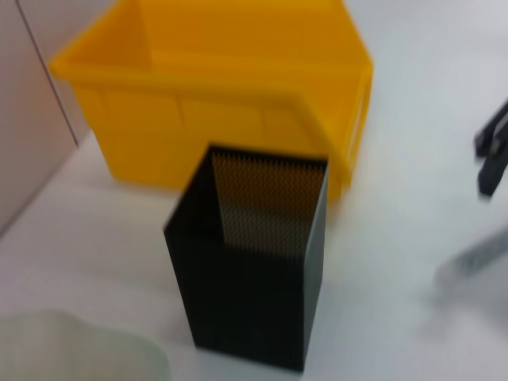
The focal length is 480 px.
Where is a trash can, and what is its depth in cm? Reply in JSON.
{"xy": [199, 104], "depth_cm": 33.5}
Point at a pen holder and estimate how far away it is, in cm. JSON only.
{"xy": [254, 278], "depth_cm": 24.3}
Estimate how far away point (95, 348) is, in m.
0.28
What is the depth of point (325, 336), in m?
0.30
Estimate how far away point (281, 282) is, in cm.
23.9
